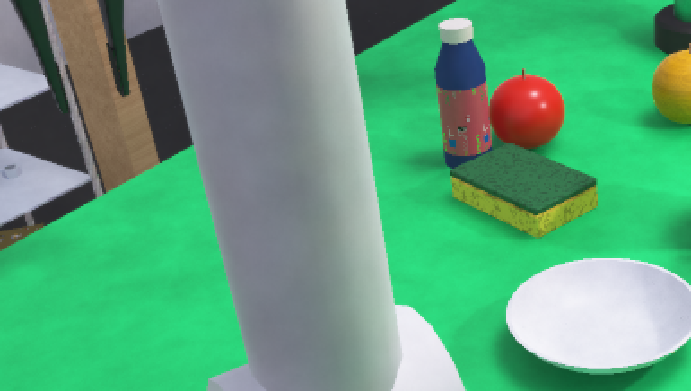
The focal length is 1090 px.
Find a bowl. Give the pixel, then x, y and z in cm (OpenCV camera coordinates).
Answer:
[603,314], at (18.8, 8.7, 78.4)

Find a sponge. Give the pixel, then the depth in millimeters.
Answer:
(524,189), 921 millimeters

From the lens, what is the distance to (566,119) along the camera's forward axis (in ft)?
3.614

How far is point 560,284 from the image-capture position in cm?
80.5

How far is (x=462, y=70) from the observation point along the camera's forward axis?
987 mm

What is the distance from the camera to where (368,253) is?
507mm

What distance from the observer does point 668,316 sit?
2.495 feet

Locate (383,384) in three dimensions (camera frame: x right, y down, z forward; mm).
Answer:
(18, 93, 536)

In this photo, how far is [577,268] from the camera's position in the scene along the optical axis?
809 millimetres

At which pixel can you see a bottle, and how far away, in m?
(462, 94), 0.996 m

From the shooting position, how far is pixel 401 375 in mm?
545

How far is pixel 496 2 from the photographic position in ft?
4.753
